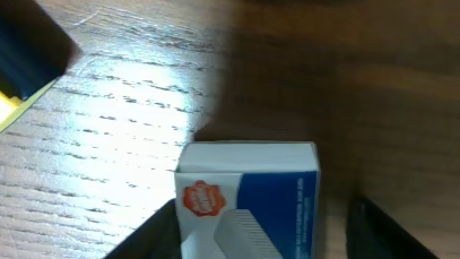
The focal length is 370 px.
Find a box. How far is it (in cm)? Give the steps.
Location: (246, 183)
Opposite edges: (179, 219), (314, 219)
Apparent size = 314 − 179 = 135 px
Physical size ≈ 2.9 cm
Distance = focal length × physical size ÷ apparent size = 370 × 2.9 ÷ 135 = 7.9 cm
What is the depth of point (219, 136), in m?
0.089
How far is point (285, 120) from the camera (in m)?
0.087
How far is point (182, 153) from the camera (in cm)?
8.4
